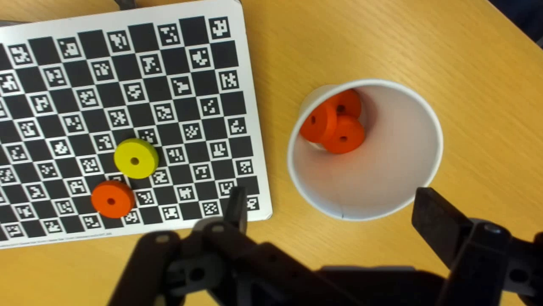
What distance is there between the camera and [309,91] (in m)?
0.276

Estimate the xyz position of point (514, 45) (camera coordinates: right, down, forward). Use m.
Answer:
(0.205, -0.093, 0.264)

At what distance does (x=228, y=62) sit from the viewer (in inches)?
9.87

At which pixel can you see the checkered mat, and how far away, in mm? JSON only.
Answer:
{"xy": [208, 114], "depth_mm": 267}

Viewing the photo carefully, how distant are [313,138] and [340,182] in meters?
0.044

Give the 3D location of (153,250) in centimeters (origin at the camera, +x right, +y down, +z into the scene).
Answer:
(-3.8, 3.1, 10.1)

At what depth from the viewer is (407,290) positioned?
0.287 ft

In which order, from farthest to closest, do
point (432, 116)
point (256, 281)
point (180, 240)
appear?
point (432, 116), point (180, 240), point (256, 281)

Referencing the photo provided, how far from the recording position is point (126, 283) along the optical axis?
87mm

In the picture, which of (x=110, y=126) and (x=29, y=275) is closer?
(x=110, y=126)

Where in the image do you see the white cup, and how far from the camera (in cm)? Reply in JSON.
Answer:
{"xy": [392, 161], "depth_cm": 22.0}

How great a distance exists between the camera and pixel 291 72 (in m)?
0.270

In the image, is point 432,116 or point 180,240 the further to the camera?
point 432,116

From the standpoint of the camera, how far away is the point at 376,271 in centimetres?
9.6

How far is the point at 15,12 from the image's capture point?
255mm

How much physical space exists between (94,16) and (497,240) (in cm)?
28.3

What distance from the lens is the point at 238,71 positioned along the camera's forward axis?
253mm

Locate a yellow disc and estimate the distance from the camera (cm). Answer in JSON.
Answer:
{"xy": [144, 154], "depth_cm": 27.0}

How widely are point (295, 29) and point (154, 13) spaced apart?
111 millimetres

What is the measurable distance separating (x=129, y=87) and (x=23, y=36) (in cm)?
8.4
